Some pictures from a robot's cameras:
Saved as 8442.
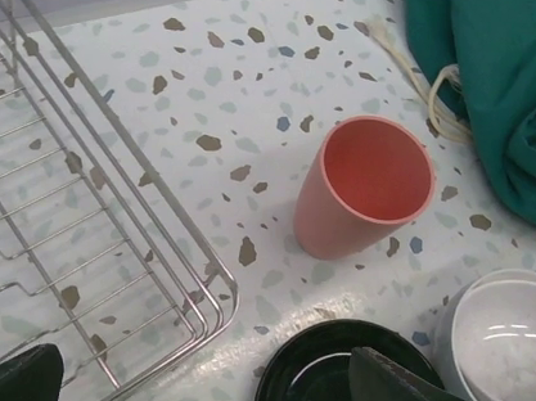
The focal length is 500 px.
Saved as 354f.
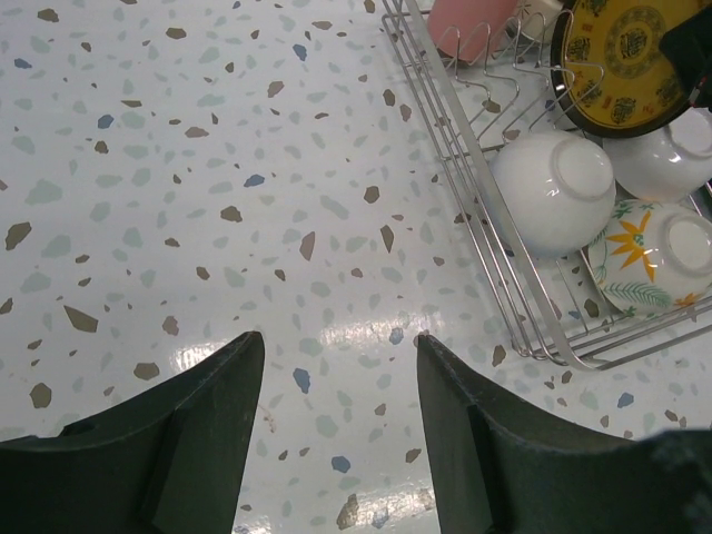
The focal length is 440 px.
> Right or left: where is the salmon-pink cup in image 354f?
right
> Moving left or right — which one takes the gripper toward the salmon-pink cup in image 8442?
right
